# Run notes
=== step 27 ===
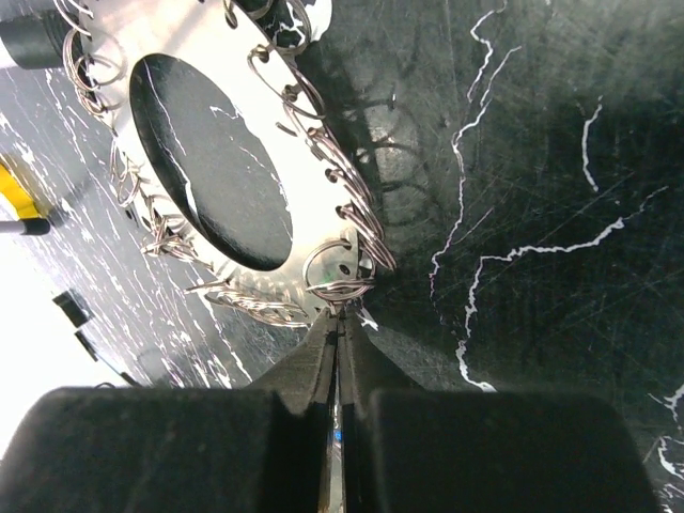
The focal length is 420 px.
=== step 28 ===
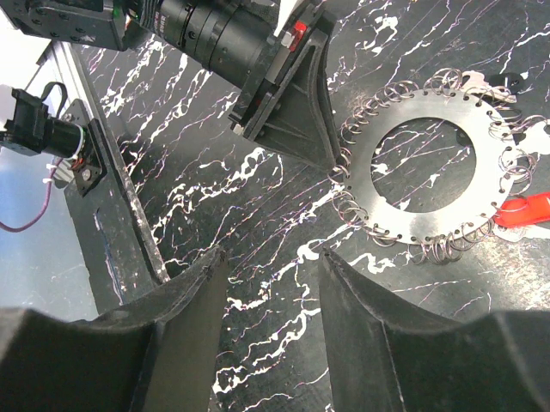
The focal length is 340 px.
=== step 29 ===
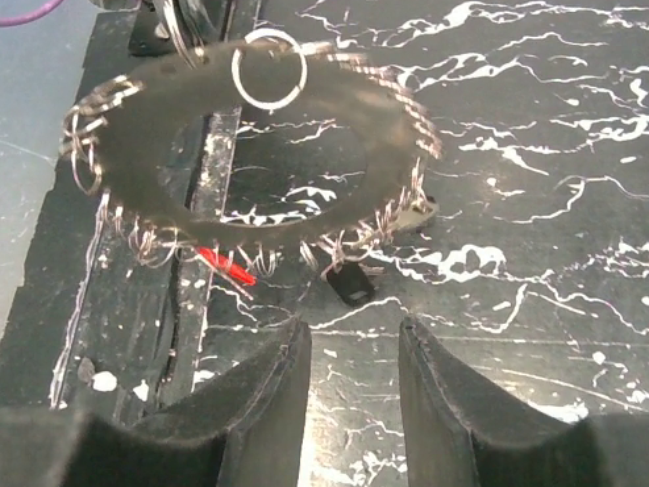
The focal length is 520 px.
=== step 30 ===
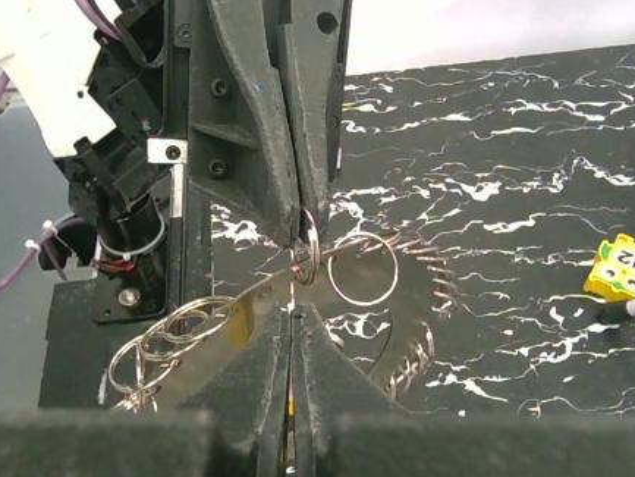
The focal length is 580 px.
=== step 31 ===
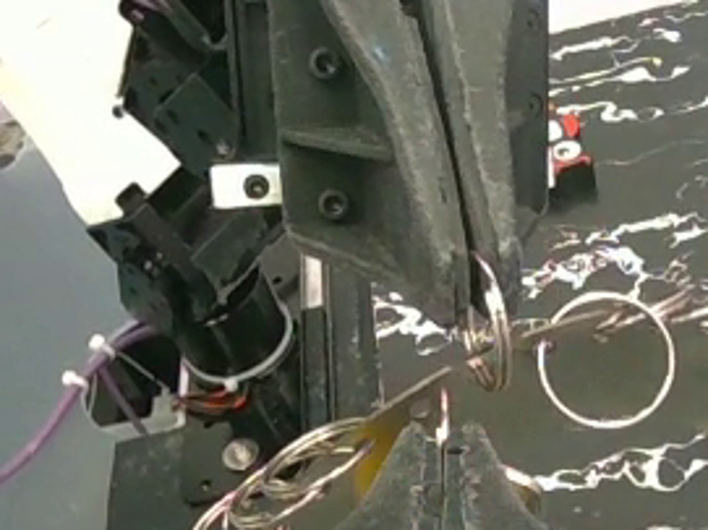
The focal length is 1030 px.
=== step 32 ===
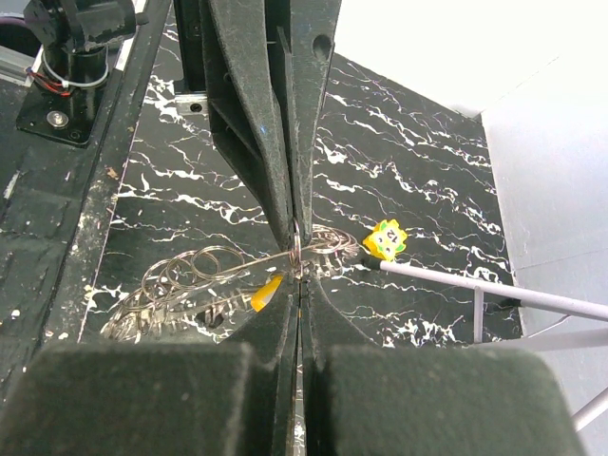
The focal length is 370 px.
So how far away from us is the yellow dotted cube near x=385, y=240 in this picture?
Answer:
I'd estimate 56.8 cm.
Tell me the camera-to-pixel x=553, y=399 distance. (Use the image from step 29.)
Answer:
The depth is 29.7 cm.
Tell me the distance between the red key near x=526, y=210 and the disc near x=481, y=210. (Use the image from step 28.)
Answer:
The distance is about 2.9 cm.
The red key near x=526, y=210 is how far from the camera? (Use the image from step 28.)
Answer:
The camera is 25.2 cm from the red key near x=526, y=210.
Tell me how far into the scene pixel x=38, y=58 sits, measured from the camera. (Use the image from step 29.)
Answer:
The camera is 49.3 cm from pixel x=38, y=58.
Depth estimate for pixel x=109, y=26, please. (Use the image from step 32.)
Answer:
36.1 cm.
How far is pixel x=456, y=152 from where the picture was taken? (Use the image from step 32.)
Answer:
77.7 cm, roughly.
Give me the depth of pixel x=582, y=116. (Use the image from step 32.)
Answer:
Looks like 68.0 cm.
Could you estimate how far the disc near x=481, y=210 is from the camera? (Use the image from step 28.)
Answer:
Estimated at 26.9 cm.
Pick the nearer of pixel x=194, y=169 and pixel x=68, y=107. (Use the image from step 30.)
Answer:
Pixel x=194, y=169 is in front.
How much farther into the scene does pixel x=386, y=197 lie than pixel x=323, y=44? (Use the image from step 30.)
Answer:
Depth difference is 42.8 cm.
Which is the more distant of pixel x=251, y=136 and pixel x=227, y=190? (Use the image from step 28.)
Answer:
Pixel x=227, y=190 is the farther one.
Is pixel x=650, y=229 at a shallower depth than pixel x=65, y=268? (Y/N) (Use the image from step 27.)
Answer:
Y
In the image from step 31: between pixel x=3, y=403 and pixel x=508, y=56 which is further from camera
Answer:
Farther: pixel x=3, y=403
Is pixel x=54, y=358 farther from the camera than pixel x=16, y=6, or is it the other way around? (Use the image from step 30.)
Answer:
pixel x=54, y=358
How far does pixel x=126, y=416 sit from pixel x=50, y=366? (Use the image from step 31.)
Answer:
Somewhere around 8.2 cm.
